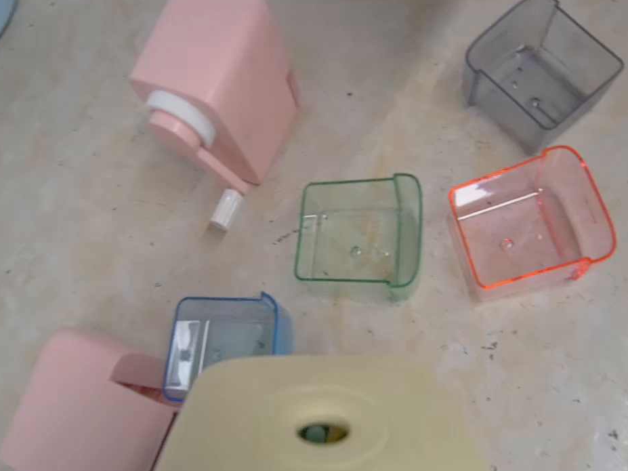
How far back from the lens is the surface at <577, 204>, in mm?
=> 228 mm, roughly.
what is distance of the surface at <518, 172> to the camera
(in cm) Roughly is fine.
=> About 22 cm from the camera.
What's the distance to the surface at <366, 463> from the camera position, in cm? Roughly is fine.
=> About 6 cm from the camera.
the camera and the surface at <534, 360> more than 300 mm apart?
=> no
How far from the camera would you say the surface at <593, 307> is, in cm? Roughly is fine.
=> The depth is 21 cm.
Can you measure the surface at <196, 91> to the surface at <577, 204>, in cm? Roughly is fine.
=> My estimate is 19 cm.
